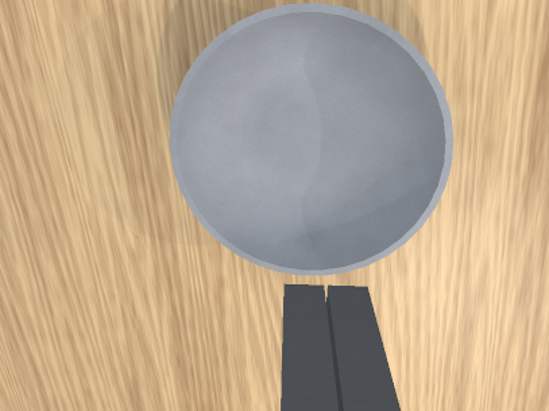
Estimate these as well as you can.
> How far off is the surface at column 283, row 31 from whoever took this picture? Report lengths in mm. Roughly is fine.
193
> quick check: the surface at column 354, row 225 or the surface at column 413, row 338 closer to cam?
surface at column 354, row 225
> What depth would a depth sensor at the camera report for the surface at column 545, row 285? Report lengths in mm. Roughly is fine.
240
